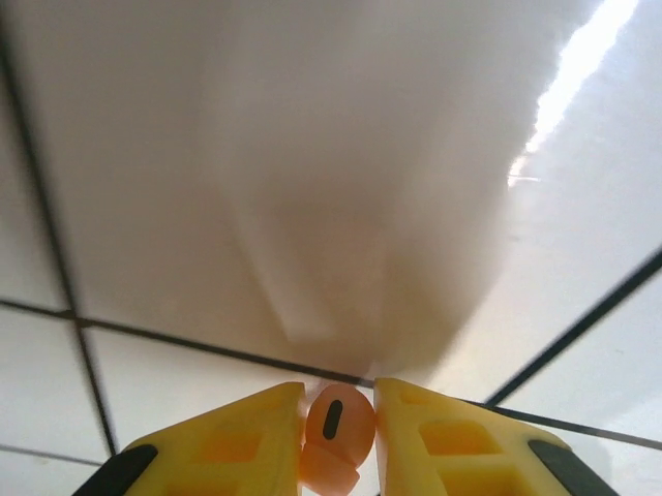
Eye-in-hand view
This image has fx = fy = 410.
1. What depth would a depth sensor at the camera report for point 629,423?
103 mm
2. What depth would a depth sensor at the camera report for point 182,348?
96 mm
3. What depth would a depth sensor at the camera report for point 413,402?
78 mm
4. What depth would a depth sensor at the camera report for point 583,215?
62 mm
